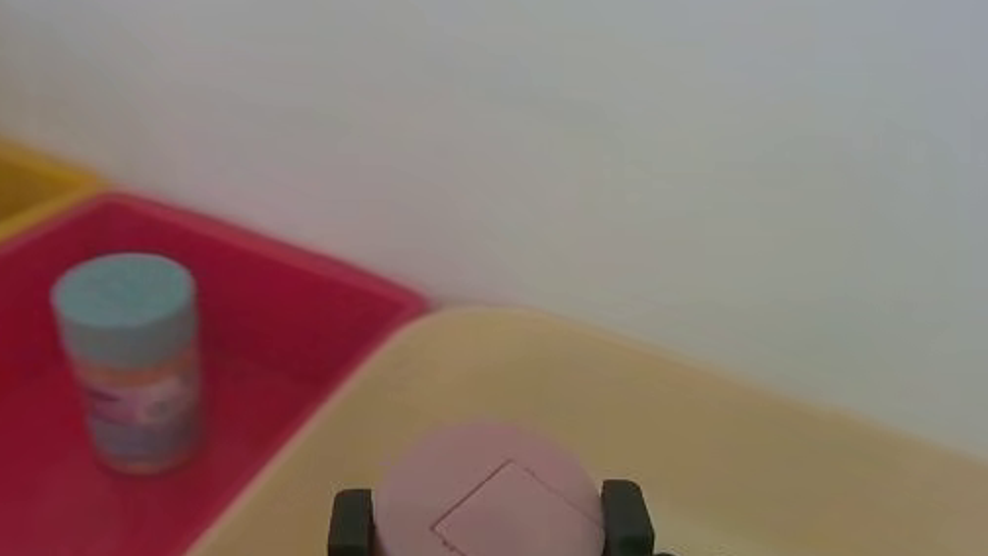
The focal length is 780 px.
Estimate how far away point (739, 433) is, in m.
0.29
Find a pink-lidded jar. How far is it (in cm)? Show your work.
Pixel: (484, 531)
Endpoints: (377, 549), (601, 543)
Size in the image = √((601 − 377)² + (549 − 543)²) = 224 px
True size ≈ 4.7 cm
Distance = focal length × true size / size in the image = 780 × 4.7 / 224 = 16.4 cm
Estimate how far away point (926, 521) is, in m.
0.28
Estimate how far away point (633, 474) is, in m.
0.32
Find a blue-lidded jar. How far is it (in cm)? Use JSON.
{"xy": [128, 360], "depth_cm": 27.5}
